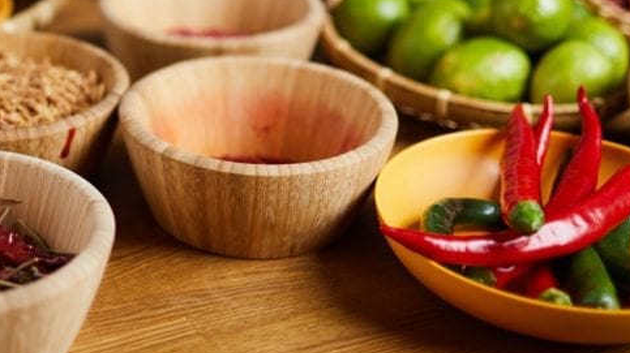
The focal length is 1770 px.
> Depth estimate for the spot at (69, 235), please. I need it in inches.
32.2 inches
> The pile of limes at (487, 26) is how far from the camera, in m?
1.043 meters
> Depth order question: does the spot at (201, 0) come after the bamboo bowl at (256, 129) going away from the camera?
yes
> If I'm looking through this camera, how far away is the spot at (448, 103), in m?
0.973 meters
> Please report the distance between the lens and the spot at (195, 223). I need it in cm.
87.3 centimeters
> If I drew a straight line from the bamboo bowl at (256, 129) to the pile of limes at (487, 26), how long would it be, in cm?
17.4 centimeters
